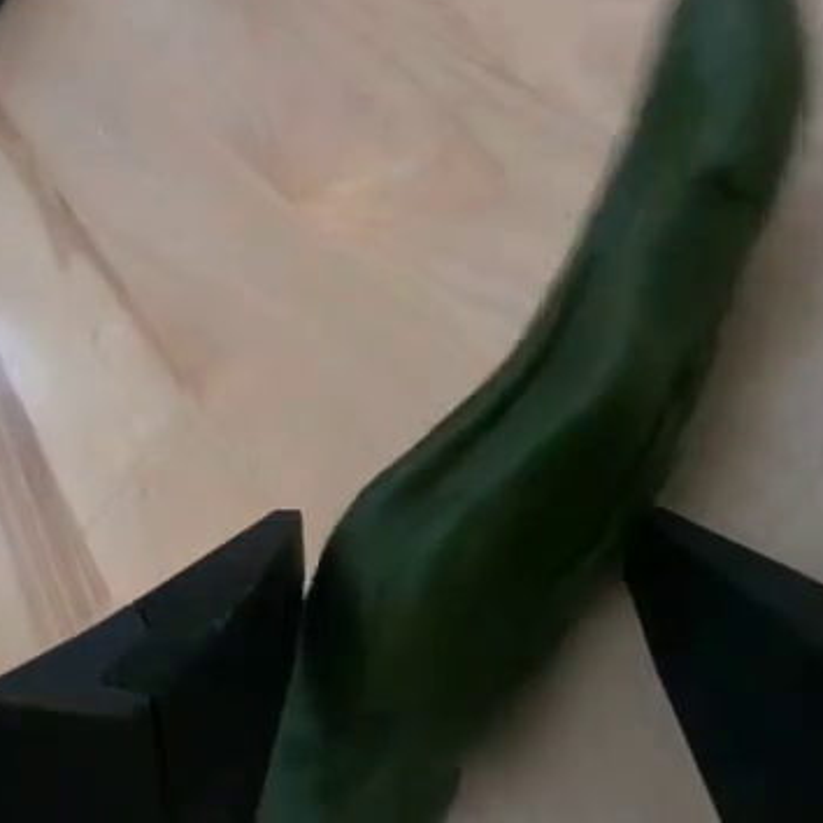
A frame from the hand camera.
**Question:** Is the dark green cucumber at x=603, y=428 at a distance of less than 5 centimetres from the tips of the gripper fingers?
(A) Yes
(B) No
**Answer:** A

